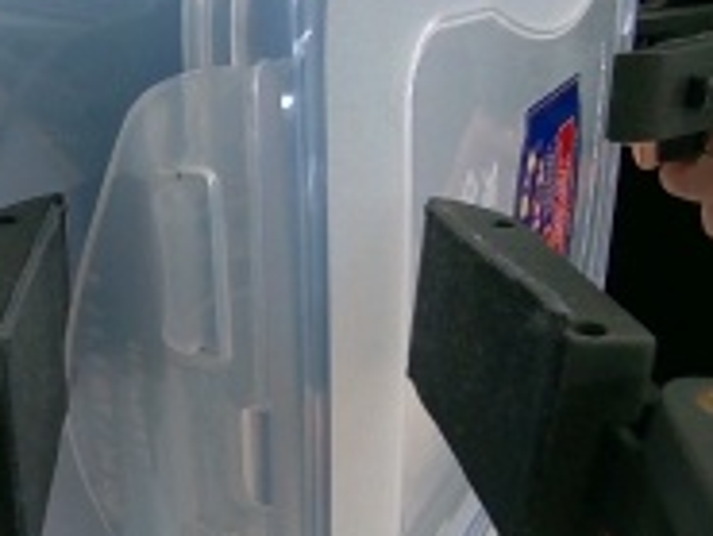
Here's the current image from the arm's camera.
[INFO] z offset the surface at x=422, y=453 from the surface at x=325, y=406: 6.5cm
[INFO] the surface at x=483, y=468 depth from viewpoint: 9.6cm
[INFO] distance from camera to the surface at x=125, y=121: 10.3cm
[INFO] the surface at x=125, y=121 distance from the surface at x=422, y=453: 9.7cm
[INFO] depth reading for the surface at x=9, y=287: 8.2cm
